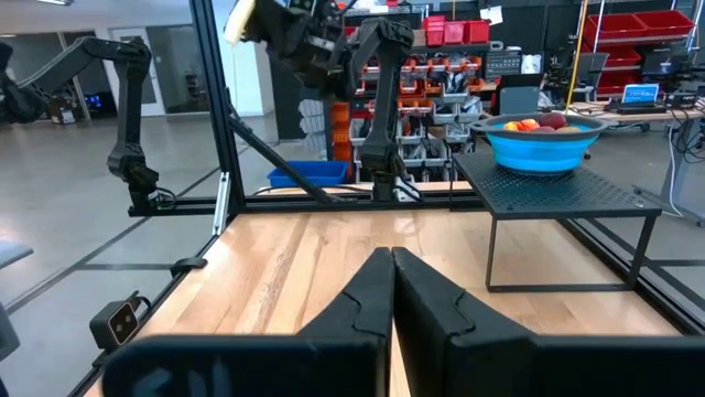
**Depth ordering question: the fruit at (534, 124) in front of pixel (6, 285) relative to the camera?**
yes

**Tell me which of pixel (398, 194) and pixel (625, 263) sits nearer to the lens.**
pixel (625, 263)

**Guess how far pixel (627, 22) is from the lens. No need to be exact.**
14 feet

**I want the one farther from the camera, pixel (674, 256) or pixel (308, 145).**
pixel (308, 145)

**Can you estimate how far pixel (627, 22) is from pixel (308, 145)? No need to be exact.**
14 feet

